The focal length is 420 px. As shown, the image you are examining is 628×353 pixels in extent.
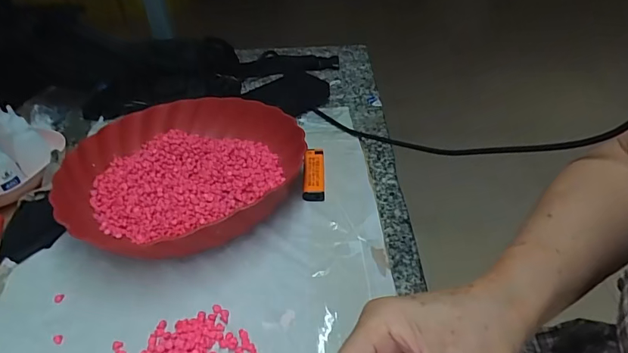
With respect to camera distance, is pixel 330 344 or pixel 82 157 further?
pixel 82 157

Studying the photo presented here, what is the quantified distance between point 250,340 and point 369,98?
423mm

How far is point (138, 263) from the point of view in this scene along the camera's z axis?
0.377 meters

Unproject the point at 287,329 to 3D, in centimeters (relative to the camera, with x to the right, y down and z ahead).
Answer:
(-2.1, 11.8, 32.5)

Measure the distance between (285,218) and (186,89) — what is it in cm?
27.1

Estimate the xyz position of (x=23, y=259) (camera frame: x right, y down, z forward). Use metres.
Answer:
(-0.276, 0.079, 0.402)

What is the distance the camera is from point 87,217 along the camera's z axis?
415mm

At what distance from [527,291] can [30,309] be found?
38.1cm

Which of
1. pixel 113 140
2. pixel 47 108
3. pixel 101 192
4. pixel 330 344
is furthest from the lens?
pixel 47 108

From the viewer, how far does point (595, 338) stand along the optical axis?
0.389 meters

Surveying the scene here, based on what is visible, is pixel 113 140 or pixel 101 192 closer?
pixel 101 192

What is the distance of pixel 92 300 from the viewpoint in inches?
14.00

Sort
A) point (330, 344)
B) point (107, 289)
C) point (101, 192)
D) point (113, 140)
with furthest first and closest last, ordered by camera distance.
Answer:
point (113, 140)
point (101, 192)
point (107, 289)
point (330, 344)

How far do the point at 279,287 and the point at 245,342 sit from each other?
0.054 metres

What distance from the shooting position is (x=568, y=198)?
31.4 centimetres

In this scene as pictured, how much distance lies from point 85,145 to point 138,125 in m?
0.066

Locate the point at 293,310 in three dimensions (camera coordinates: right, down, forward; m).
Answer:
(-0.017, 0.107, 0.338)

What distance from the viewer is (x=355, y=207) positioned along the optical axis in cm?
43.4

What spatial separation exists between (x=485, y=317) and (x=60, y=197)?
1.237ft

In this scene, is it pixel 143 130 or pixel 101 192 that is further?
pixel 143 130

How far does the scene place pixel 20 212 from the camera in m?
0.442

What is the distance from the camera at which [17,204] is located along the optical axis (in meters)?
0.451

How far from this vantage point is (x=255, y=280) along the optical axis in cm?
36.1
